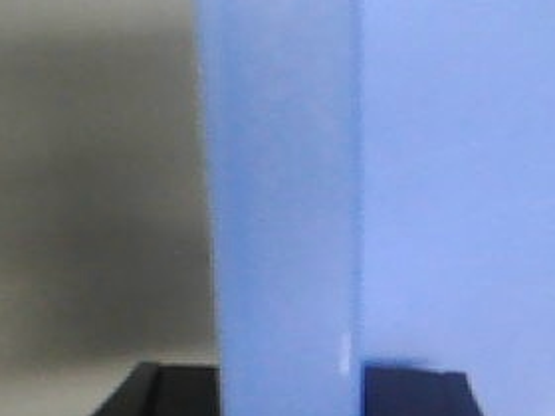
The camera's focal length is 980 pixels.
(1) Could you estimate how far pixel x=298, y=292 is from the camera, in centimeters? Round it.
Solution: About 8 cm.
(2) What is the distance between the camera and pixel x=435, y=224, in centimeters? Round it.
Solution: It's roughly 13 cm from the lens.
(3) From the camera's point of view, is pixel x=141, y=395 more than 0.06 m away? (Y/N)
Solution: Y
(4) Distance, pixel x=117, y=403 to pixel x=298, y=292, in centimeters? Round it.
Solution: Just about 3 cm.
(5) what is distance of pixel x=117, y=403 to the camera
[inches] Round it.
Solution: Approximately 4 in.
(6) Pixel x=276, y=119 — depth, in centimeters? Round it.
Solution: I'd say 7 cm.
